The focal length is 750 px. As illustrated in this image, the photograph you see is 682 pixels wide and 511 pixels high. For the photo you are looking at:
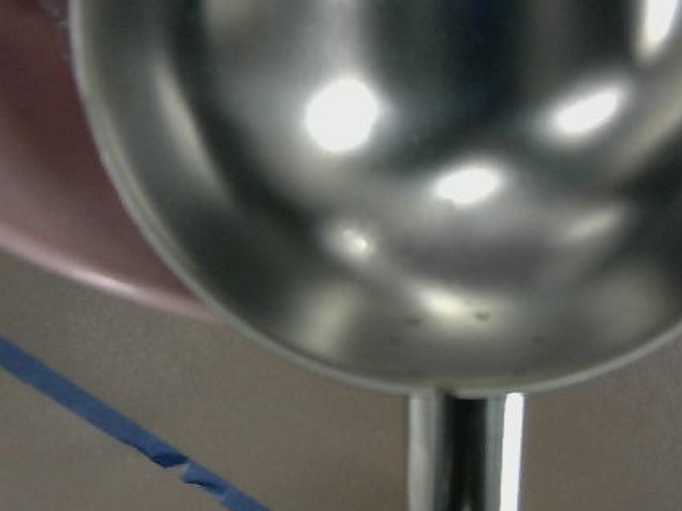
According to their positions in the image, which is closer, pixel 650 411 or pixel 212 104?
pixel 212 104

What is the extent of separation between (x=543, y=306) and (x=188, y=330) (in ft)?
0.492

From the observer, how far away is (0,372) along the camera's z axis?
243mm

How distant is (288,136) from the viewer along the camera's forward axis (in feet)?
0.377

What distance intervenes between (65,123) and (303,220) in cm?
4.4

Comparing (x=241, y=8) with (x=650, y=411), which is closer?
(x=241, y=8)

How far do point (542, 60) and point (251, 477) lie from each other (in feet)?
0.672

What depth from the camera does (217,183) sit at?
0.113 m

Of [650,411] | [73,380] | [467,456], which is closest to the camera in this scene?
[467,456]

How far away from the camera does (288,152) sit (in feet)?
0.377

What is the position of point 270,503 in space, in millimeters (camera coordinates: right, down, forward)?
(-26, 92, 282)

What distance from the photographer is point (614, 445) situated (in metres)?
0.276

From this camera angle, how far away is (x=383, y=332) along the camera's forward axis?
11.0cm

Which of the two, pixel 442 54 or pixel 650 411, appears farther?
pixel 650 411

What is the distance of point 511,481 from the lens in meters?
0.107

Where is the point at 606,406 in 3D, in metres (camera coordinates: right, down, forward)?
(0.096, 0.055, 0.266)

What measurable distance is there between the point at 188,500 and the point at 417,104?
0.688 ft

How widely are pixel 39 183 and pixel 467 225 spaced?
0.212 ft

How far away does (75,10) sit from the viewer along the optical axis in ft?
0.376

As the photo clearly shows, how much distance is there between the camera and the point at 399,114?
0.377 feet

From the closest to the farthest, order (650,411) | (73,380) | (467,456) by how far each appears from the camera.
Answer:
(467,456) → (73,380) → (650,411)

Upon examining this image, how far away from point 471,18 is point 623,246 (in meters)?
0.042

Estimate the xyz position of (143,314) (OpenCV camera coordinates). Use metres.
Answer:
(-0.061, 0.018, 0.234)
